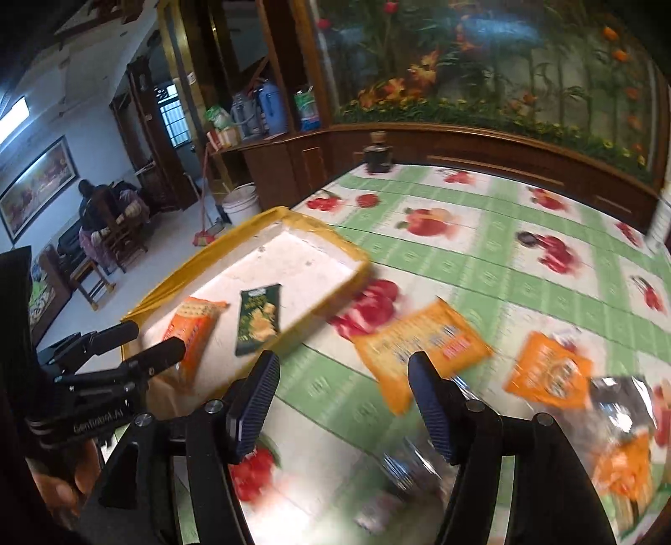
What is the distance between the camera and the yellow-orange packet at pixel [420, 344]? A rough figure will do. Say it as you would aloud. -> Twenty-one centimetres.
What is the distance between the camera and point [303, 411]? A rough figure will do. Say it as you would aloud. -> Twenty centimetres.
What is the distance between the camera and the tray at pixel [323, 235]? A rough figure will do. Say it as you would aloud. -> Thirty-two centimetres.
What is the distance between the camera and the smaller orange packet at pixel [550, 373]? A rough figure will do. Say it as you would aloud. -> Sixteen centimetres.
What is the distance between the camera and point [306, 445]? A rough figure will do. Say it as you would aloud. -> Eighteen centimetres.
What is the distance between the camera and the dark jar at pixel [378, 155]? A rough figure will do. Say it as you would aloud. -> Fifty-one centimetres.
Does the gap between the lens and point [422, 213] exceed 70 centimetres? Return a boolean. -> False
